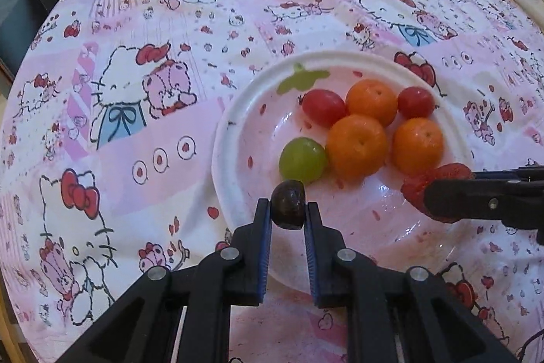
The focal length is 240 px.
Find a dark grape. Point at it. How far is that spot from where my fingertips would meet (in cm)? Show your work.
Where the fingertips would meet: pixel (285, 210), depth ≈ 13.1 cm
Dark grape: pixel (288, 209), depth ≈ 11.0 cm
Ahead = object depth - fingertip depth = 11.0 - 13.1 = -2.1 cm
Right of the fingertips ≈ 0.1 cm
Down from the fingertips ≈ -0.6 cm
Distance = sqrt(ahead^2 + right^2 + down^2) = sqrt((-2.1)^2 + 0.1^2 + (-0.6)^2) = 2.2 cm
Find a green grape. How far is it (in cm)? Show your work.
Location: (302, 160)
Edge pixels: (280, 154), (327, 166)
Size in pixels = sqrt((327 - 280)^2 + (166 - 154)^2) = 49 px
Physical size ≈ 3.2 cm
Depth = focal length * physical size / size in pixels = 240 * 3.2 / 49 = 15.7 cm
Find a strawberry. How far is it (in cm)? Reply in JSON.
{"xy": [416, 190], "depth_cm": 11.7}
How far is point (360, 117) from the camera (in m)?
0.154
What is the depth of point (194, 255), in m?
0.137
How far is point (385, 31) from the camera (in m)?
0.213
